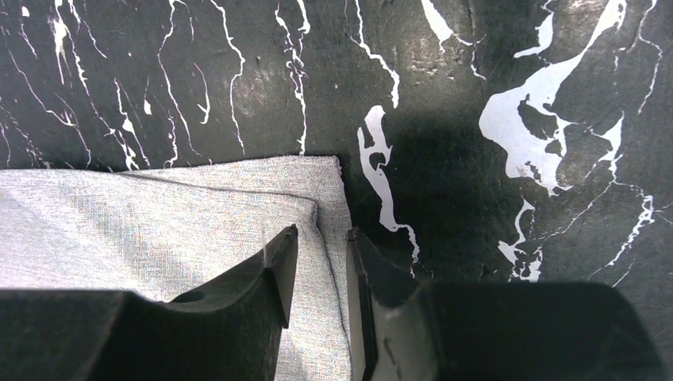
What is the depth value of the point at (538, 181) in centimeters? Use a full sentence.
Looking through the camera, the point at (538, 181) is about 11.7 centimetres away.

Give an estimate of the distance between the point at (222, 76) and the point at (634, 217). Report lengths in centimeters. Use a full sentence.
The distance from the point at (222, 76) to the point at (634, 217) is 16.3 centimetres.

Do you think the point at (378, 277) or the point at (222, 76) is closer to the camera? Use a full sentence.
Depth-wise, of the point at (378, 277) and the point at (222, 76), the nearer is the point at (378, 277).

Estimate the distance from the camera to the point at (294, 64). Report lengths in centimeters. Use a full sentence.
The image puts the point at (294, 64) at a depth of 13.6 centimetres.

